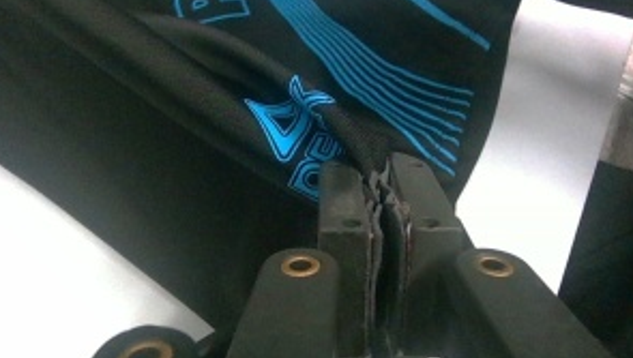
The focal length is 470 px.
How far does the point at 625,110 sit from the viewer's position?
108.2 centimetres

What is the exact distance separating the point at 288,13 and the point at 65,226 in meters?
0.162

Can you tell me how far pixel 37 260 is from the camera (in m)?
0.191

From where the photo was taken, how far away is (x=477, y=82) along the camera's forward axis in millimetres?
263

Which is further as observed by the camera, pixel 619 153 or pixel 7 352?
pixel 619 153

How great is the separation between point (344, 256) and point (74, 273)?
6.02 inches

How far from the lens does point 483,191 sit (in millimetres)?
234

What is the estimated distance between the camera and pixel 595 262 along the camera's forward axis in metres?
0.254

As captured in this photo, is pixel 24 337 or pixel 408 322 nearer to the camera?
pixel 408 322

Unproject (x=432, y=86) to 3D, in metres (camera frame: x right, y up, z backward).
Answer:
(0.064, 0.051, -0.253)

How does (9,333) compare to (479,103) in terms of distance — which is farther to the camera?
(479,103)

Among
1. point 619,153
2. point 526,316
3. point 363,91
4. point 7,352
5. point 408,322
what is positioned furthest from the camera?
point 619,153

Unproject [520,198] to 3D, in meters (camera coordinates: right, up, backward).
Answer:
(0.104, -0.010, -0.235)

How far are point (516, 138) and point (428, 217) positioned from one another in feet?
0.639

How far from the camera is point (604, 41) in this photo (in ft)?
0.996

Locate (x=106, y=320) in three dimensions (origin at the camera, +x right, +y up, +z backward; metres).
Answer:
(-0.082, -0.055, -0.183)

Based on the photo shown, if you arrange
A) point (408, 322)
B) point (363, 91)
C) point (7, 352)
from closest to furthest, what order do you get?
point (408, 322), point (7, 352), point (363, 91)

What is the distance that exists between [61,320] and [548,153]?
24.6 centimetres

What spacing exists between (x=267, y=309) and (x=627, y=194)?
0.318m

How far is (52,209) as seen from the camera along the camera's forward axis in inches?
7.97

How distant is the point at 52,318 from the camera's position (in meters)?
0.181

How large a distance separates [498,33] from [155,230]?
0.233m

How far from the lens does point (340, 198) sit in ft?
0.298
